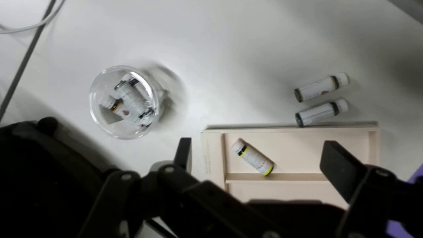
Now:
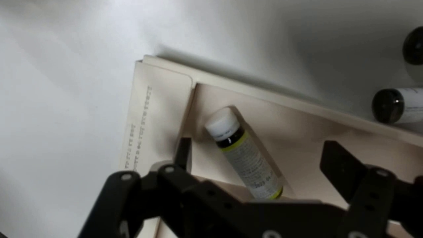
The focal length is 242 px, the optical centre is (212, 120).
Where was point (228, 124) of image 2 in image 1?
[239, 145]
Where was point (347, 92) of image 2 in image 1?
[284, 118]
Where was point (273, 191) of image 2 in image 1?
[268, 168]
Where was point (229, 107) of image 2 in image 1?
[238, 139]
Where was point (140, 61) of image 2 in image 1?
[202, 132]
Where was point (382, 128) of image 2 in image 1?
[298, 129]
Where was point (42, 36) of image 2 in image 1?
[167, 134]
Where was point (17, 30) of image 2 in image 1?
[159, 135]
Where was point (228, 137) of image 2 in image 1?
[241, 150]
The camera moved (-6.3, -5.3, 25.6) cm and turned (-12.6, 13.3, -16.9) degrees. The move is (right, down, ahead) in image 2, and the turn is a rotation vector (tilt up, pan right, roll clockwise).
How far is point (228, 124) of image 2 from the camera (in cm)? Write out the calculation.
Match in image 1: (239, 145)
Lens distortion: small
Corrected for the turn = (239, 145) rotated by (12.6, -13.3, 16.9) degrees = (183, 91)
Disparity in x = 183 − 228 = -45 px
Pixels from centre = 183 − 212 = -29 px
Depth = (focal length × move right − pixels from centre × move ahead) / disparity = (242 × (-6.3) − (-29) × 25.6) / (-45) = (-1524.6 − (-742.4)) / (-45) = -782.2 / (-45) = 17.4 cm
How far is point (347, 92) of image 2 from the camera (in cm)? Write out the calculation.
Match in image 1: (284, 118)
Lens distortion: small
Corrected for the turn = (284, 118) rotated by (12.6, -13.3, 16.9) degrees = (232, 78)
Disparity in x = 232 − 347 = -115 px
Pixels from centre = 232 − 212 = 20 px
Depth = (focal length × move right − pixels from centre × move ahead) / disparity = (242 × (-6.3) − 20 × 25.6) / (-115) = (-1524.6 − 512) / (-115) = -2036.6 / (-115) = 17.7 cm
